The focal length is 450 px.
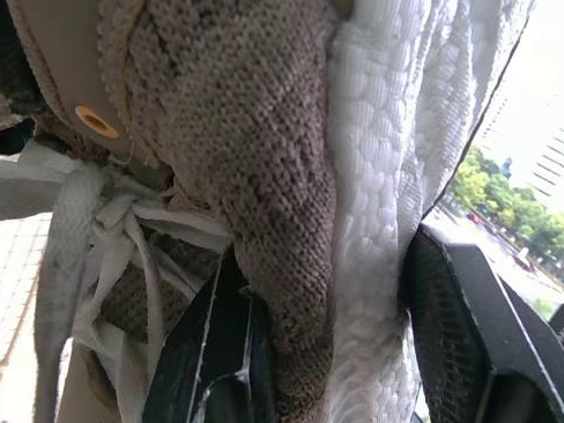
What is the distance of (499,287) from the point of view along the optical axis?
0.233 feet

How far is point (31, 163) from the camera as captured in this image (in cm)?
11.0

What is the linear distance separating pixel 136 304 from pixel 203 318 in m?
0.045

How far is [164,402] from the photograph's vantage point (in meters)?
0.063

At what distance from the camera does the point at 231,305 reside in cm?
7.1

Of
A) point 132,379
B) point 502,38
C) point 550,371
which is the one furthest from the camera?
point 132,379

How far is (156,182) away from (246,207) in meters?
0.043

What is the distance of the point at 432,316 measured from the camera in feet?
0.259

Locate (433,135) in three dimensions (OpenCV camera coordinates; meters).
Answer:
(0.028, -0.014, 0.082)

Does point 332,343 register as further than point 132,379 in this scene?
No

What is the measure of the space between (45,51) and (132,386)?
0.256ft

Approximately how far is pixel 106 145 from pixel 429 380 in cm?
7.7

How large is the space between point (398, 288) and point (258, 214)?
3.6 centimetres

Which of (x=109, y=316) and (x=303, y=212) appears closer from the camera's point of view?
(x=303, y=212)

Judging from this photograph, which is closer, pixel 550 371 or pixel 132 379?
pixel 550 371

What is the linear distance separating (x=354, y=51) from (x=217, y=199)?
0.028m

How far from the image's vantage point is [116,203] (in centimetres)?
9.9

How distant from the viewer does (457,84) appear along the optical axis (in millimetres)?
80

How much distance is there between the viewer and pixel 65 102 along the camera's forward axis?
0.081 metres

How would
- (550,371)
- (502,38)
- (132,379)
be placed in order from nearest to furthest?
(550,371) < (502,38) < (132,379)

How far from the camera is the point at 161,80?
0.199 ft

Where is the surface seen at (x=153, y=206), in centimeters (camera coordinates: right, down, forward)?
(-2.8, -0.1, 9.9)

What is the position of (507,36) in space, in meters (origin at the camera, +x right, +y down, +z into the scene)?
(0.043, -0.033, 0.082)
